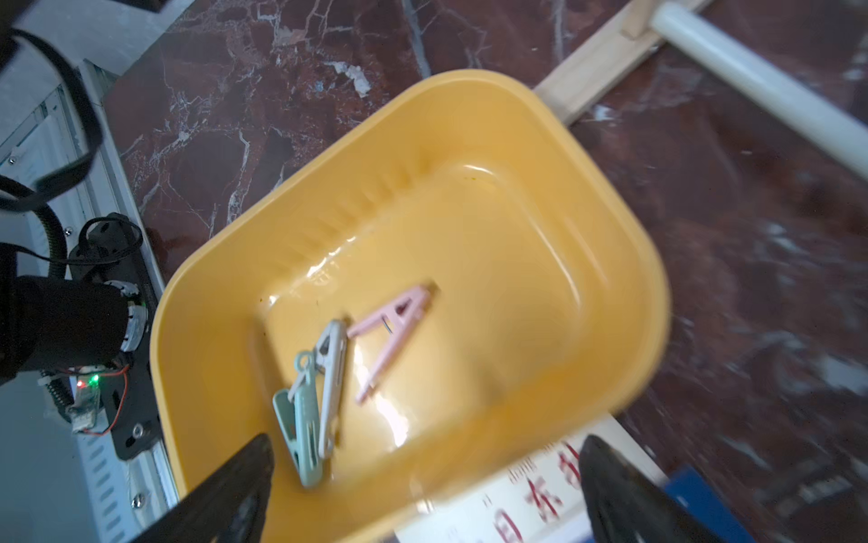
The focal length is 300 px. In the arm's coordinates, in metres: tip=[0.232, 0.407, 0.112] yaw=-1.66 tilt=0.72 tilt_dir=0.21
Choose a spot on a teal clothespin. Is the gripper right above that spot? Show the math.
Teal clothespin: at (296, 408)
Where the gripper would land: (465, 397)
Offset right in the picture: about -0.107 m
Offset up in the picture: about -0.009 m
Picture right, in the arm's axes = (cos(yaw), sin(yaw)) = (cos(-1.66), sin(-1.66)) = (-0.089, -0.996)
Picture up, in the arm's axes = (-sin(yaw), cos(yaw)) = (0.996, -0.089)
Move = offset right * picture right + offset up * picture up = -0.107 * (-0.089, -0.996) + (-0.009) * (0.996, -0.089) = (0.001, 0.107) m
Target = tip + move = (0.232, 0.407) + (0.001, 0.107) = (0.233, 0.514) m
Distance to move = sqrt(0.001^2 + 0.107^2) = 0.107 m
Lined up (within 0.02 m)? 0.107 >= 0.02, so no
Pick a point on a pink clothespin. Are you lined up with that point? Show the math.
Pink clothespin: at (402, 311)
Where the gripper would land: (465, 397)
Offset right in the picture: about -0.039 m
Offset up in the picture: about 0.049 m
Picture right, in the arm's axes = (cos(yaw), sin(yaw)) = (cos(-1.66), sin(-1.66)) = (-0.089, -0.996)
Picture up, in the arm's axes = (-sin(yaw), cos(yaw)) = (0.996, -0.089)
Move = offset right * picture right + offset up * picture up = -0.039 * (-0.089, -0.996) + 0.049 * (0.996, -0.089) = (0.052, 0.034) m
Target = tip + move = (0.232, 0.407) + (0.052, 0.034) = (0.284, 0.441) m
Distance to move = sqrt(0.052^2 + 0.034^2) = 0.062 m
Lined up (within 0.02 m)? 0.062 >= 0.02, so no
